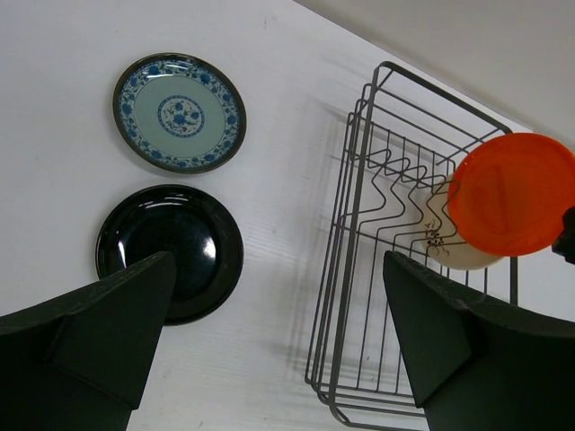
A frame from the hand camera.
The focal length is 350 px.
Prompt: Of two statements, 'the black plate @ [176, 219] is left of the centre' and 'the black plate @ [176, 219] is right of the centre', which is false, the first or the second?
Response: The second.

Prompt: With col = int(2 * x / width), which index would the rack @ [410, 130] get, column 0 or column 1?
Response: Column 1.

